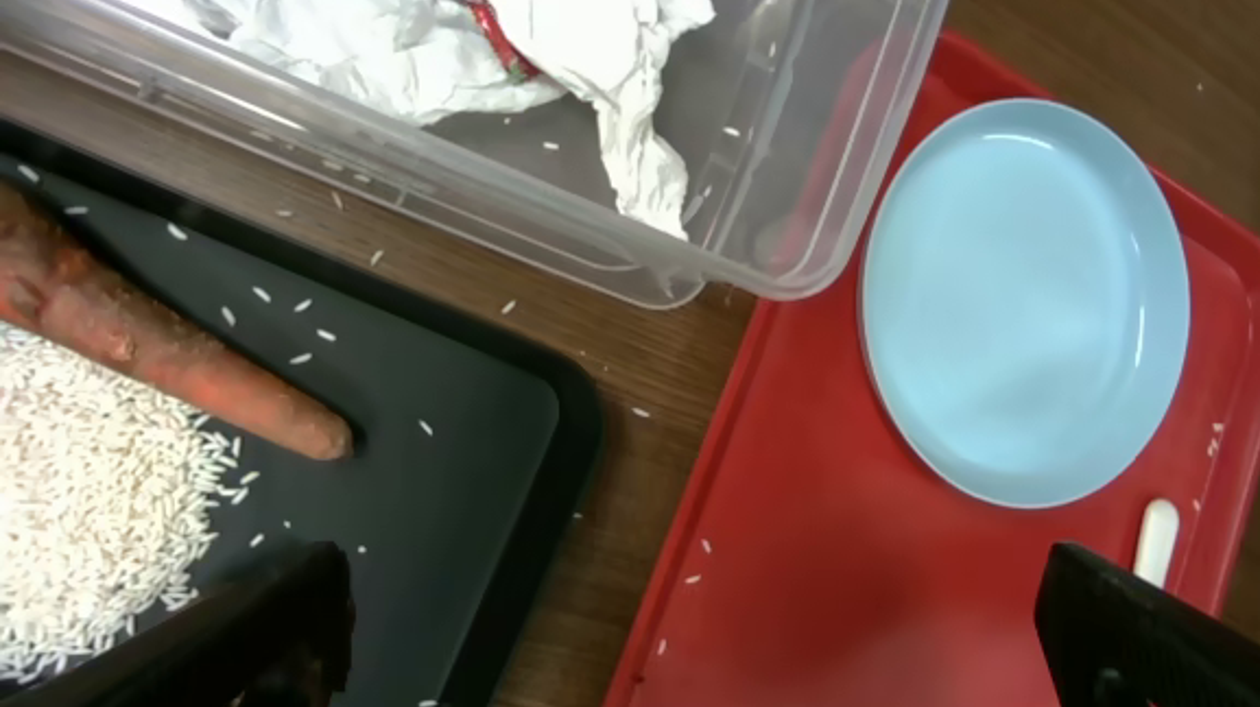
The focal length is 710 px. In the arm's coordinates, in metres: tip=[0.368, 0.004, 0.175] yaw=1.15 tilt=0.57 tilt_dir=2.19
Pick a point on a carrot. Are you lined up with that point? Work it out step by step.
Carrot: at (70, 302)
Going straight down, the gripper lands at: (547, 431)
Offset right in the image ≈ -0.138 m
Offset up in the image ≈ 0.044 m
Image right, in the arm's axes = (cos(yaw), sin(yaw)) = (cos(1.15), sin(1.15)) = (0.408, 0.913)
Image up, in the arm's axes = (-sin(yaw), cos(yaw)) = (-0.913, 0.408)
Move = offset right × image right + offset up × image up = -0.138 × (0.408, 0.913) + 0.044 × (-0.913, 0.408) = (-0.096, -0.108) m
New position = tip + move = (0.368, 0.004) + (-0.096, -0.108) = (0.272, -0.104) m
Distance to move = √((-0.096)² + (-0.108)²) = 0.144 m
Lined up (within 0.02 m)? 0.144 ≥ 0.02, so no
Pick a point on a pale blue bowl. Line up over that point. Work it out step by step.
Pale blue bowl: at (1027, 280)
Going straight down, the gripper lands at: (547, 431)
Offset right in the image ≈ 0.224 m
Offset up in the image ≈ 0.066 m
Image right, in the arm's axes = (cos(yaw), sin(yaw)) = (cos(1.15), sin(1.15)) = (0.408, 0.913)
Image up, in the arm's axes = (-sin(yaw), cos(yaw)) = (-0.913, 0.408)
Move = offset right × image right + offset up × image up = 0.224 × (0.408, 0.913) + 0.066 × (-0.913, 0.408) = (0.031, 0.231) m
New position = tip + move = (0.368, 0.004) + (0.031, 0.231) = (0.399, 0.235) m
Distance to move = √(0.031² + 0.231²) = 0.233 m
Lined up to begin with (within 0.02 m)? 0.233 ≥ 0.02, so no
